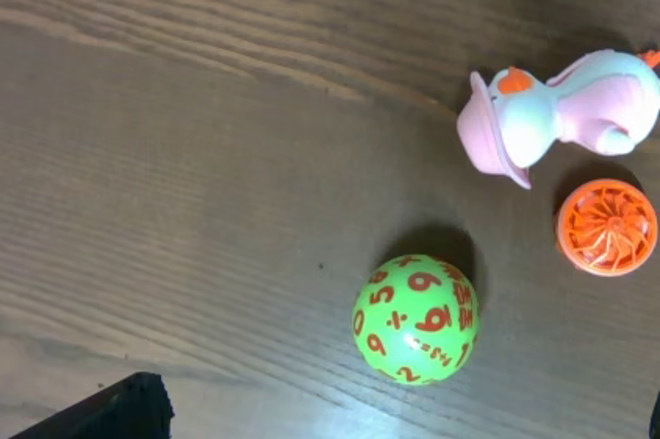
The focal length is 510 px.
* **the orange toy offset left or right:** right by 11 centimeters
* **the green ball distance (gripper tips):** 14 centimeters
